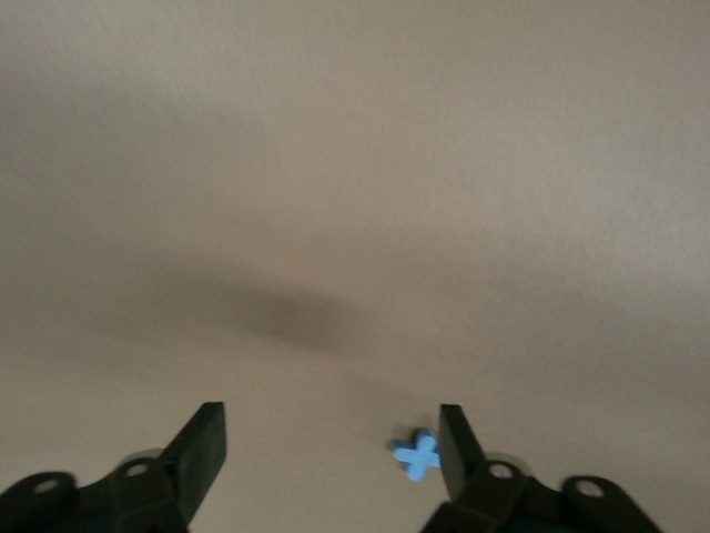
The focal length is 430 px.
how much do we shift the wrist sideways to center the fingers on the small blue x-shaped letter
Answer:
right: 4.4cm
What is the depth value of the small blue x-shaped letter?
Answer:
about 23.5cm
